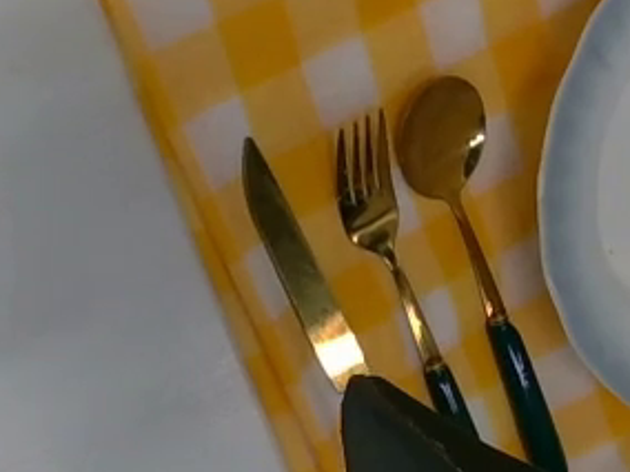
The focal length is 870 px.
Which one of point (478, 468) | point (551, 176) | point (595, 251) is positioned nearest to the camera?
point (478, 468)

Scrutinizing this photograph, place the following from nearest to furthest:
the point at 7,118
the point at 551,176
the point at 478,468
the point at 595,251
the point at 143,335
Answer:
the point at 478,468, the point at 7,118, the point at 143,335, the point at 551,176, the point at 595,251

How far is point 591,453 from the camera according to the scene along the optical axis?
0.392m

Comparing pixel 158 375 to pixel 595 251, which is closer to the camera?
pixel 158 375

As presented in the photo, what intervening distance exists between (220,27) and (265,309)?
10.0 centimetres

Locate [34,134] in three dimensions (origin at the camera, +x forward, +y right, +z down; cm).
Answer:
(28.0, -9.2, -3.4)

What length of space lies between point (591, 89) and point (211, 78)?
0.136 meters

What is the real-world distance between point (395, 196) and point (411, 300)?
4.1cm

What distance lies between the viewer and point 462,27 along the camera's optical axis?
13.29 inches

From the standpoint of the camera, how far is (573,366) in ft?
1.262

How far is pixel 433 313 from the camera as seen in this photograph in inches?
13.88

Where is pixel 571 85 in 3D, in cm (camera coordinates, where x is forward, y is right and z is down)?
(32.6, 8.7, -5.2)

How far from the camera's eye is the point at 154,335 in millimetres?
307

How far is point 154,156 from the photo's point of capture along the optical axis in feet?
0.981

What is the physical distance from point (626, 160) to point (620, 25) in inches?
2.55

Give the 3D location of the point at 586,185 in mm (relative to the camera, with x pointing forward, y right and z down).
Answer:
(340, 97, -18)

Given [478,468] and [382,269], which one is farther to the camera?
[382,269]

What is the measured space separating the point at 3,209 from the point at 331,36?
0.128 m

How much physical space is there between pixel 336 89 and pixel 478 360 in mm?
126

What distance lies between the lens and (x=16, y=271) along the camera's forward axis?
282 mm

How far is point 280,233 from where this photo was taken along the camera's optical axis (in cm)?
31.8

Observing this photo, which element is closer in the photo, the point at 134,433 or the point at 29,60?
the point at 29,60

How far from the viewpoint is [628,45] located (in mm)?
339
